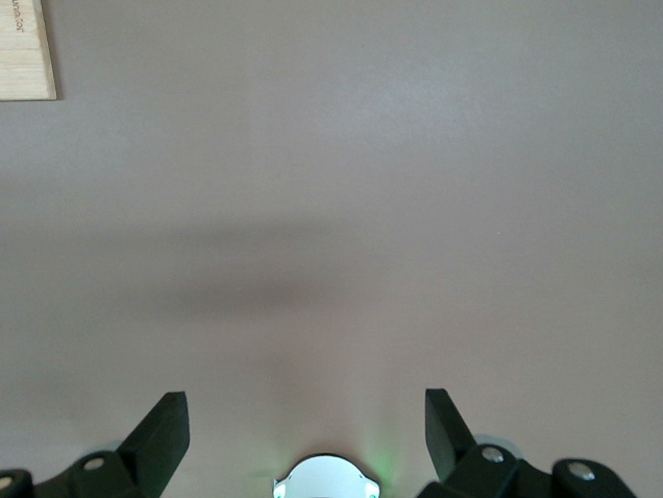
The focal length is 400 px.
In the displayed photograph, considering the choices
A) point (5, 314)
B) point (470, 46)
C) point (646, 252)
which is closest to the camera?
point (470, 46)

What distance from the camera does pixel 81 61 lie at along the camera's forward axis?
1.876ft

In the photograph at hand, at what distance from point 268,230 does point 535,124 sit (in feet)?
1.37

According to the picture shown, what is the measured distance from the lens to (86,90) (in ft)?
1.90

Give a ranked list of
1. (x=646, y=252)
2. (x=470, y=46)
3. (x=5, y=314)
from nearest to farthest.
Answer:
1. (x=470, y=46)
2. (x=646, y=252)
3. (x=5, y=314)

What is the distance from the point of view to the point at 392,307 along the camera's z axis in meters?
0.64

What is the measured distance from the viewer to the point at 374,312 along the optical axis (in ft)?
2.11

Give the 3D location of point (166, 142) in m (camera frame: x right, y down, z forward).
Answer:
(-0.243, -0.157, 0.593)

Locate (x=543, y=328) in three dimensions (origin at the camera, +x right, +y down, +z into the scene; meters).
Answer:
(0.339, 0.127, 0.638)

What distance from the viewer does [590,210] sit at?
59.4 centimetres

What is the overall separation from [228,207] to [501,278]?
1.423 ft

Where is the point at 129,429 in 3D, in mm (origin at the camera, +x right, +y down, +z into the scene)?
(-356, 318, 706)

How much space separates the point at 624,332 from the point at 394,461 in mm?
438

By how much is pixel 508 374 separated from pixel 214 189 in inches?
21.86

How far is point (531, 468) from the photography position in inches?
4.15

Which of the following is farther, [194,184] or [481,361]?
[481,361]

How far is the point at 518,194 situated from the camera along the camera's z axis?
1.944ft

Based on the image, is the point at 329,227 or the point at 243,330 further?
the point at 243,330

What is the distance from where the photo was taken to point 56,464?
0.73 metres

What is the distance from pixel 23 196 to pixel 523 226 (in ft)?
2.51

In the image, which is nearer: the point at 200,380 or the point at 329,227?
the point at 329,227

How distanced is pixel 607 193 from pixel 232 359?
2.081 ft

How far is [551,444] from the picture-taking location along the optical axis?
68.5 centimetres
